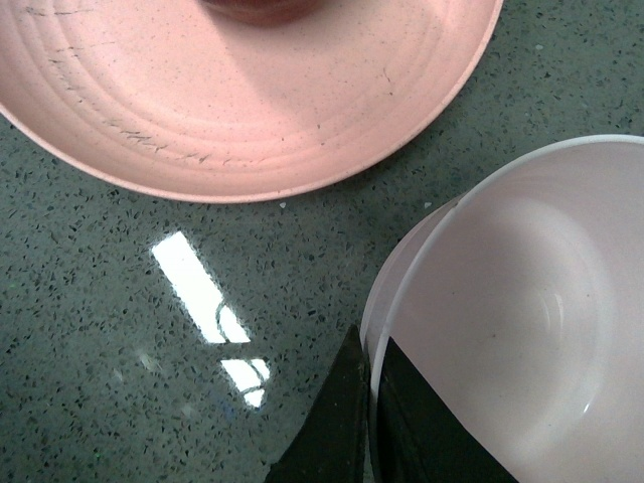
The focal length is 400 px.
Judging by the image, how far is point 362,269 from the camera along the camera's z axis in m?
0.176

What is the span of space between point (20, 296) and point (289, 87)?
146 millimetres

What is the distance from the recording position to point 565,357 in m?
0.146

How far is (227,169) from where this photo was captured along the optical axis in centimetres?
16.6

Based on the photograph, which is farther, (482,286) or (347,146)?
(347,146)

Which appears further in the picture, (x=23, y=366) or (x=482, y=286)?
(x=23, y=366)

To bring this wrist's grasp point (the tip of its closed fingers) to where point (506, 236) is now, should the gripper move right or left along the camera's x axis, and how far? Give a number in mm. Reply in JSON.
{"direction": "right", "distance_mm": 57}

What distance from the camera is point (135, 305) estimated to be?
16.9cm

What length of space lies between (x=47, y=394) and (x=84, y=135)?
0.108m

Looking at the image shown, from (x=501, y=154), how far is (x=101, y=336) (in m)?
0.194

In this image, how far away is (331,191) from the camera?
179 mm

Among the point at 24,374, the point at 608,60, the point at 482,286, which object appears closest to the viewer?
the point at 482,286

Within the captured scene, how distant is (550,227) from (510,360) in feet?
0.165

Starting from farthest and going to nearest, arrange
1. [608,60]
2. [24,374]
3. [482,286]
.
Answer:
[608,60], [24,374], [482,286]

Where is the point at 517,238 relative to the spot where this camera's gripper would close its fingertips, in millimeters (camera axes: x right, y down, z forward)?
(61, -25, 40)

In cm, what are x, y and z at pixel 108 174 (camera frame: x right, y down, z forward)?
(-7.8, -2.6, 14.5)

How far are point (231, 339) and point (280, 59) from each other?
12.5cm

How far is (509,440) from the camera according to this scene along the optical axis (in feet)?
0.461

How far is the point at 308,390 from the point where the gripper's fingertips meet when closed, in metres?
0.081

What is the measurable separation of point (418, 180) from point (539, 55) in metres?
0.087

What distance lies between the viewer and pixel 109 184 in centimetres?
17.4

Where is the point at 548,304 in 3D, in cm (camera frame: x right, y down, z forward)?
(8.4, 2.1, 14.7)

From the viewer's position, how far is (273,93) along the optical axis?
17.6 centimetres

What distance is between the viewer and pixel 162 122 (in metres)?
0.170

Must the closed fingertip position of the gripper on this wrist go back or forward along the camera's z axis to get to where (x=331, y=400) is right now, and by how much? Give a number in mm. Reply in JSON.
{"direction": "back", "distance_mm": 27}

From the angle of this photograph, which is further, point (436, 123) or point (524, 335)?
point (436, 123)

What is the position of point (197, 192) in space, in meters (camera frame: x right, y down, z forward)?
(-0.047, -0.020, 0.150)
